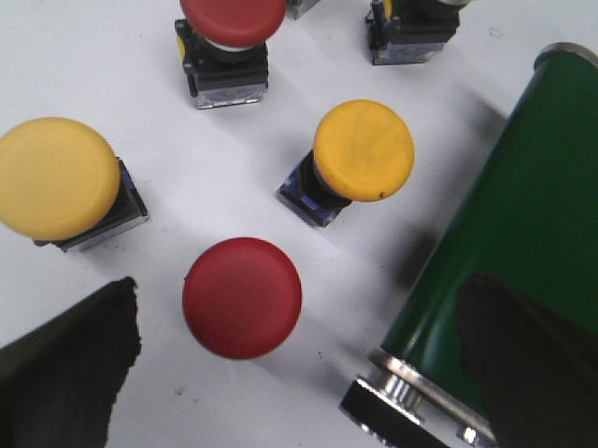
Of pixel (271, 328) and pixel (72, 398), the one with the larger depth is pixel (271, 328).
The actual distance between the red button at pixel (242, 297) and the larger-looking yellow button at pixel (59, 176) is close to 2.6 in.
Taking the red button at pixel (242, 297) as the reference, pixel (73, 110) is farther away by 2.8 in.
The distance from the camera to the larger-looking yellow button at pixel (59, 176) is 5.5 in.
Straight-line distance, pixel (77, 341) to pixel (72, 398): 0.4 in.
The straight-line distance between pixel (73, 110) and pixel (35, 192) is 3.6 in.
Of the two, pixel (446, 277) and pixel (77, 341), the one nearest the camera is pixel (77, 341).
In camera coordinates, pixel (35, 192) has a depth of 5.5 in.
